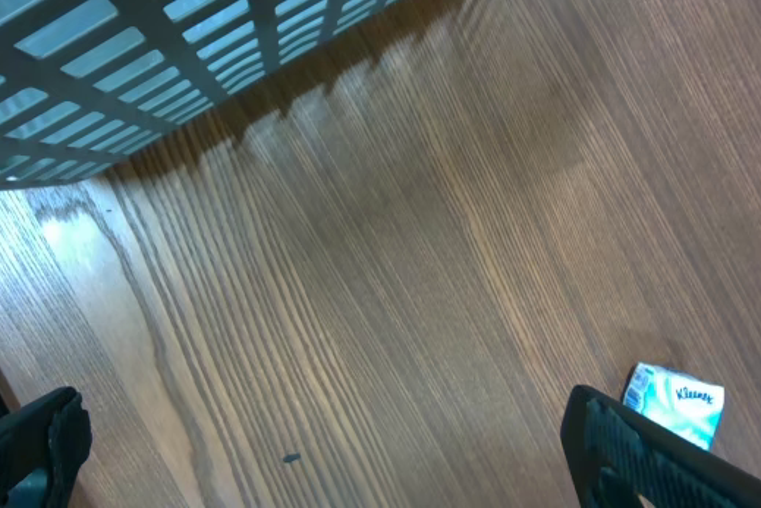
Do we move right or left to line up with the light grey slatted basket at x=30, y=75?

left

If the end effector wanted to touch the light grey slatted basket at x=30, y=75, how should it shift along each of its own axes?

left 0.086 meters, up 0.056 meters and forward 0.074 meters

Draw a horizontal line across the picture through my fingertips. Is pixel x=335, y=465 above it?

no

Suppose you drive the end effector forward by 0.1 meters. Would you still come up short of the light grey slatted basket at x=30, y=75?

no

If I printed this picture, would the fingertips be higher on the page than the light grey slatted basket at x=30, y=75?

no

